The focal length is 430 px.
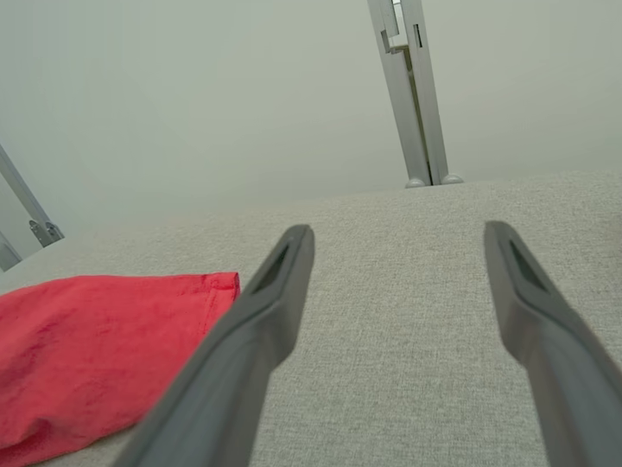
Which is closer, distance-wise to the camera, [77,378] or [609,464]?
[609,464]

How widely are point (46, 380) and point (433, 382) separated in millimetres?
234

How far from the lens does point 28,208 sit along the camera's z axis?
1203 millimetres

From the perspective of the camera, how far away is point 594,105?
0.585 metres

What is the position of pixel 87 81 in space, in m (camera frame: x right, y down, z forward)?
(-0.452, -0.312, 0.924)

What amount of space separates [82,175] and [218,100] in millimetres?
452

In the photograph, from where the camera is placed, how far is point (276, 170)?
877 millimetres

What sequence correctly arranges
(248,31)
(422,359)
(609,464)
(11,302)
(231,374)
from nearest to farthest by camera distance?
(609,464) < (231,374) < (422,359) < (11,302) < (248,31)

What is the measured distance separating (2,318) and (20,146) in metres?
0.963

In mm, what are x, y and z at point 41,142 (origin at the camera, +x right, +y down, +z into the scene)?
(-618, -214, 1074)

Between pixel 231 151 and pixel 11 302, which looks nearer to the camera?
pixel 11 302

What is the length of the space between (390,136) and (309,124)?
6.10 inches

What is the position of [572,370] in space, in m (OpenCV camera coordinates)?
(0.043, 0.023, 0.066)

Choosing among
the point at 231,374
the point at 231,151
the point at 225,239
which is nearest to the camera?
the point at 231,374

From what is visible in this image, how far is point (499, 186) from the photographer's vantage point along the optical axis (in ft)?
1.333

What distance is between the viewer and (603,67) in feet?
1.814

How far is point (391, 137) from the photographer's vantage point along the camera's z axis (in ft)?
2.445

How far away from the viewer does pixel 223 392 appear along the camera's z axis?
0.072 meters

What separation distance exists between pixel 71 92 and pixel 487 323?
99.1 cm

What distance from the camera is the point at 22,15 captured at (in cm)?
89.1

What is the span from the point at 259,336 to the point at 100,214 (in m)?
1.174

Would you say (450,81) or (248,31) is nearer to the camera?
(450,81)

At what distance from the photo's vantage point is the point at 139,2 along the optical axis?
78.1 centimetres
